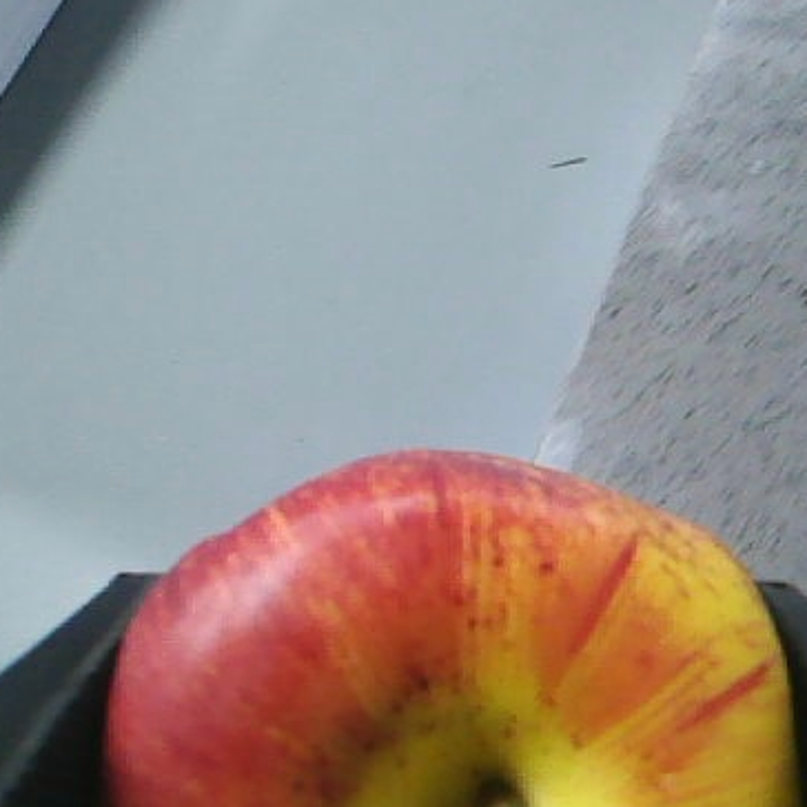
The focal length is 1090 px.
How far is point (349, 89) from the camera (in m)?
1.608
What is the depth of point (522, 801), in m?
0.091
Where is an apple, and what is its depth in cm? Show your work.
Location: (453, 644)
Edges: (109, 700), (790, 700)
Size in pixels = 790 − 109 = 681 px
Actual size ≈ 5.7 cm
Distance from the camera = focal length × actual size ÷ size in pixels = 1090 × 5.7 ÷ 681 = 9.1 cm
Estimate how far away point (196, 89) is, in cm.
170.4
